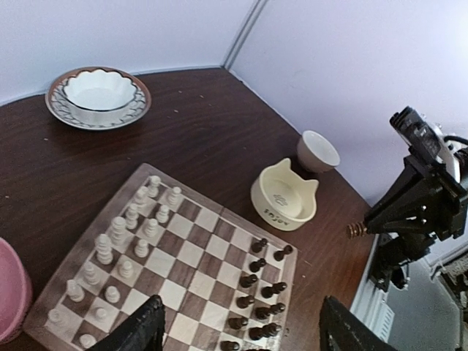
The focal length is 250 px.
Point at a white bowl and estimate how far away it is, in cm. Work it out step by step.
Location: (317, 155)
Opposite edges: (300, 138), (331, 169)
Span in the image = sqrt((331 - 300)**2 + (169 - 138)**2) = 44 px
True span ~ 10.3 cm
Distance from the camera = focal length * true span / span in the image = 250 * 10.3 / 44 = 58.5 cm
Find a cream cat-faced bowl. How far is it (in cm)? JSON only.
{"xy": [283, 197], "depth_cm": 48.0}
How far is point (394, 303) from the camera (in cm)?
44.7
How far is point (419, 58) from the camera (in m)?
0.473
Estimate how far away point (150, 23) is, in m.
0.472
